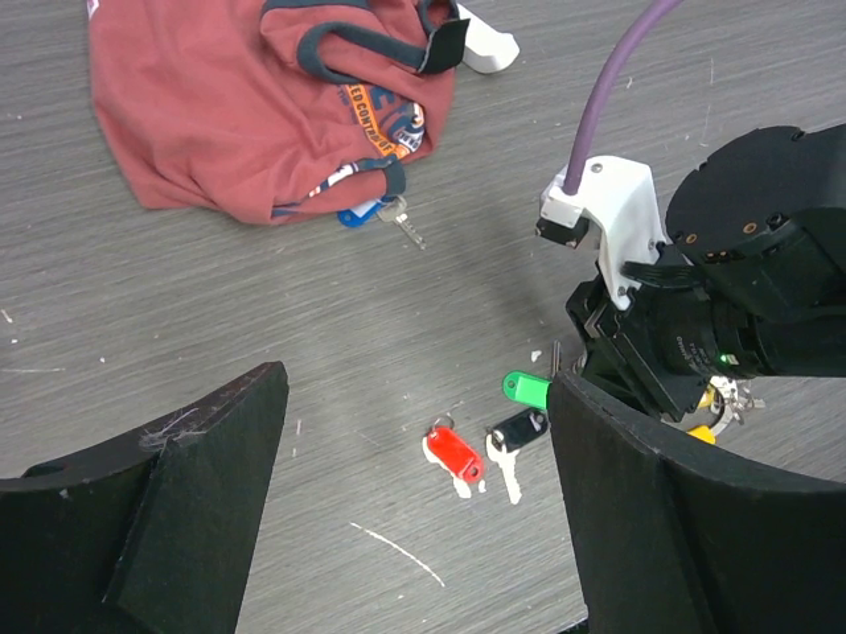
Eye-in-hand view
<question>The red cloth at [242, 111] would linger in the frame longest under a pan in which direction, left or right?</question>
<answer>left</answer>
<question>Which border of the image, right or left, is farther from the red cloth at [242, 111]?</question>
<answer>right</answer>
